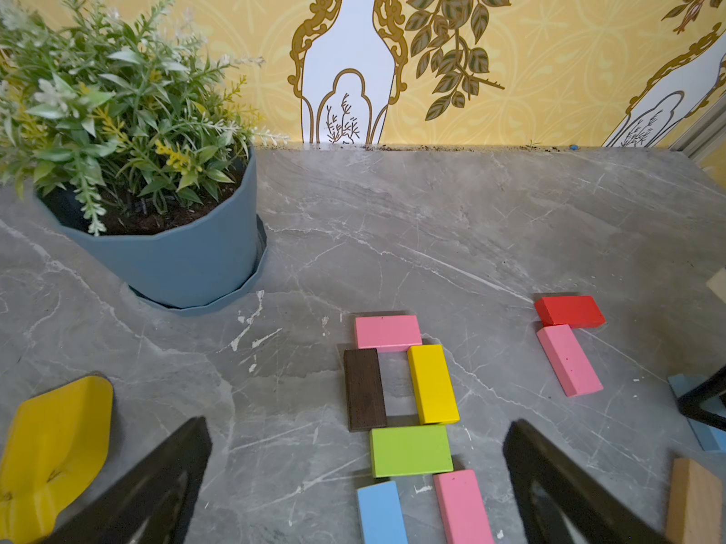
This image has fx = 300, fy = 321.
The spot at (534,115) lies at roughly 50.3 centimetres from the camera.
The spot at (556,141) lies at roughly 55.4 centimetres from the camera.
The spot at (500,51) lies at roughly 41.4 centimetres from the camera.
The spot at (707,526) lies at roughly 23.9 centimetres from the camera.
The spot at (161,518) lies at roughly 7.9 centimetres from the camera.
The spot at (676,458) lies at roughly 27.5 centimetres from the camera.
